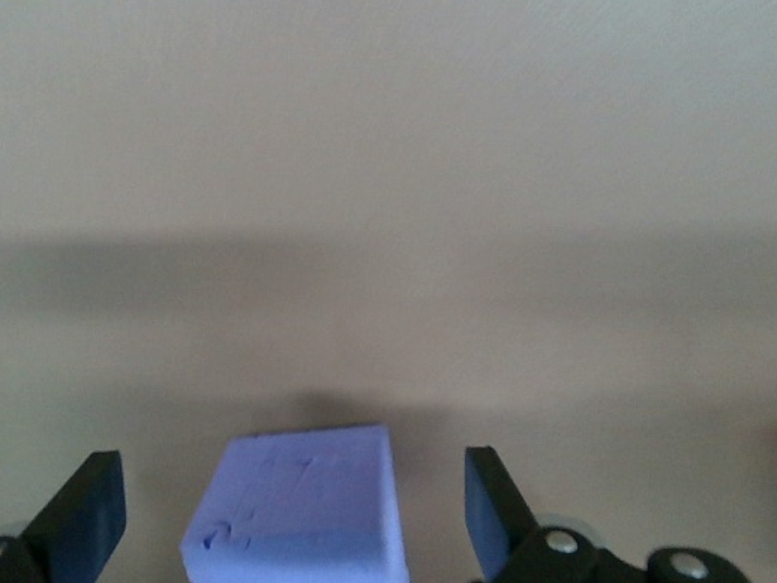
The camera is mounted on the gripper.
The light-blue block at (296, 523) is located 0.7 in from the end effector's fingertips.
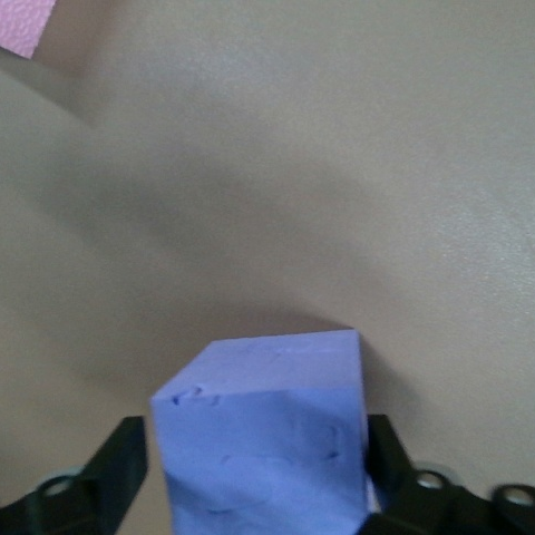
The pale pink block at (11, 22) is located 7.2 in from the end effector's fingertips.
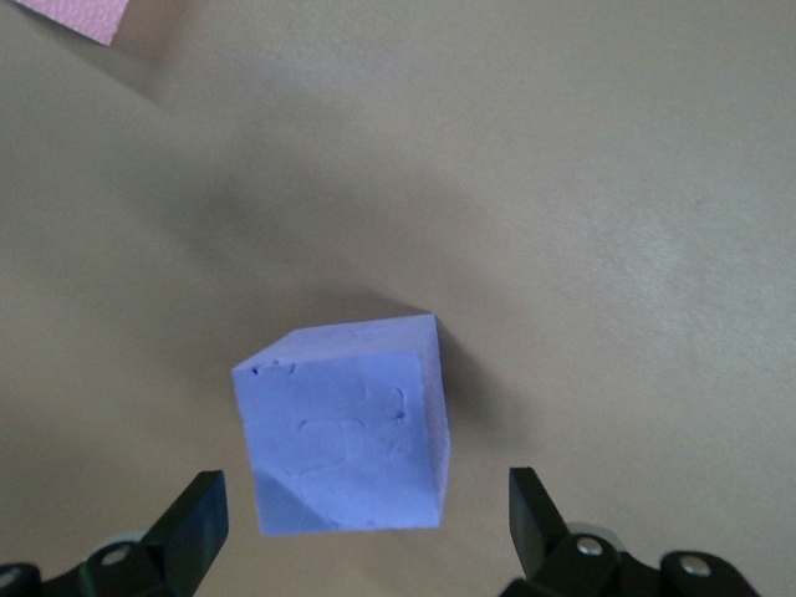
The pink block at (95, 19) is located 8.2 in from the end effector's fingertips.
